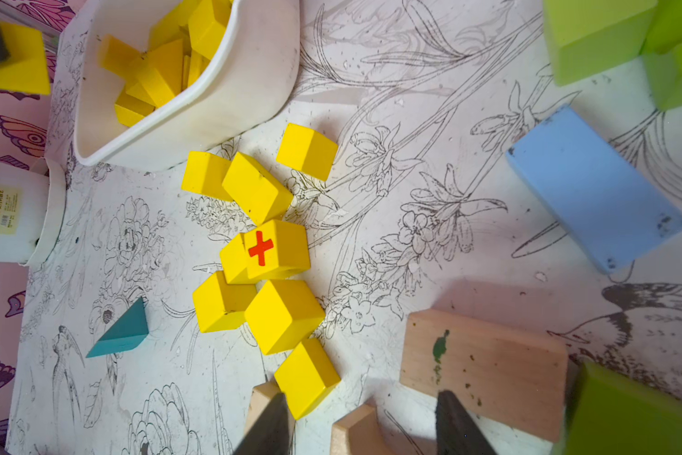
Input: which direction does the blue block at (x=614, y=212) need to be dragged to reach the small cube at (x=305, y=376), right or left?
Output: Left
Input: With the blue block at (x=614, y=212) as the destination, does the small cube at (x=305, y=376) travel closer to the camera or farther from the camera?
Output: Closer
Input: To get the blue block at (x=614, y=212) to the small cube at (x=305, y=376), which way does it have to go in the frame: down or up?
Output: Down
